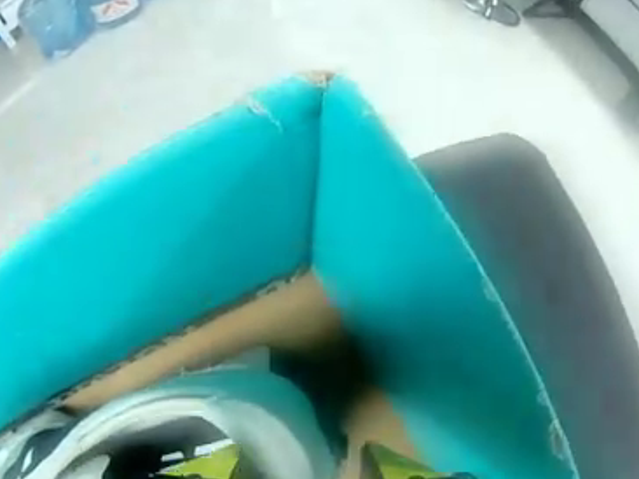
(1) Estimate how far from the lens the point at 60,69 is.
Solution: About 1.3m.
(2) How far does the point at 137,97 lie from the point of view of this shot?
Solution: About 1.2m.
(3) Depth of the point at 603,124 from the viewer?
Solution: About 1.4m.
